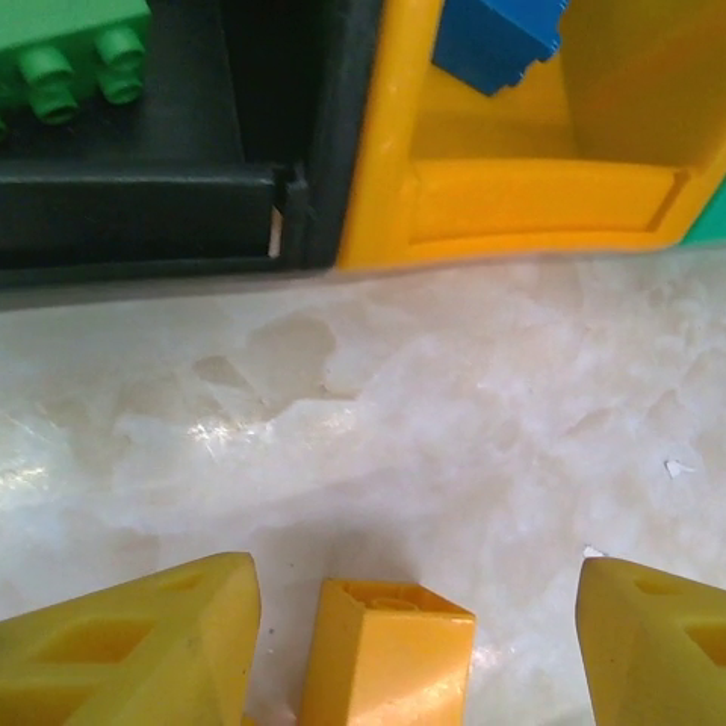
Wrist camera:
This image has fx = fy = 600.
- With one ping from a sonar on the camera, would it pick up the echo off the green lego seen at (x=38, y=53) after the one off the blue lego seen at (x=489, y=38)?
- no
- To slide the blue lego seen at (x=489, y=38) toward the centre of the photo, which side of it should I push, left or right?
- right
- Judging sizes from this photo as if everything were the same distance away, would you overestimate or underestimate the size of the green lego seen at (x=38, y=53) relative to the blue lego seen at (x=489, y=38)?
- overestimate
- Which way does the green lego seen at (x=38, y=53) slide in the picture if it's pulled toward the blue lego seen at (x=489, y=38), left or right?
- right
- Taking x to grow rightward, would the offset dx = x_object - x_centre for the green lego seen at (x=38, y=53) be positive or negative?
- negative
